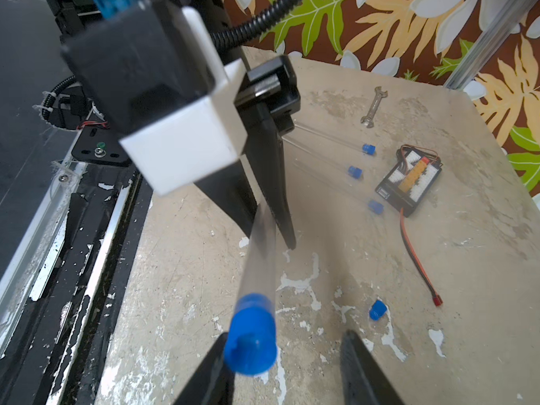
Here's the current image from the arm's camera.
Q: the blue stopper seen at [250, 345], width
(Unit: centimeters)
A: 1.5 cm
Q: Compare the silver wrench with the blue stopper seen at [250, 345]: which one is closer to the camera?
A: the blue stopper
